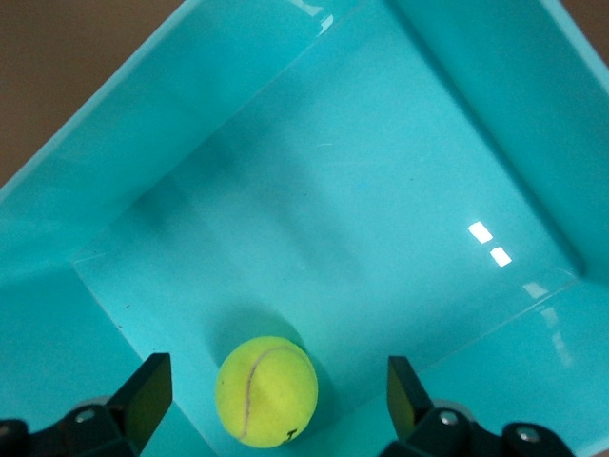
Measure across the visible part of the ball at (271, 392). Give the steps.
Physical span ≈ 6.4 cm
Opposite edges: (215, 392), (318, 392)
Span in pixels = 318 - 215 = 103 px
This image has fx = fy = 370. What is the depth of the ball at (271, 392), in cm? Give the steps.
Distance from the camera = focal length × physical span / span in pixels = 370 × 6.4 / 103 = 23.0 cm
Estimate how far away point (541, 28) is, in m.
0.132
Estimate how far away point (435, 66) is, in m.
0.218
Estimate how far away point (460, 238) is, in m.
0.232
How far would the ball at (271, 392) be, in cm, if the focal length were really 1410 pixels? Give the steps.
Distance from the camera = focal length × physical span / span in pixels = 1410 × 6.4 / 103 = 87.6 cm
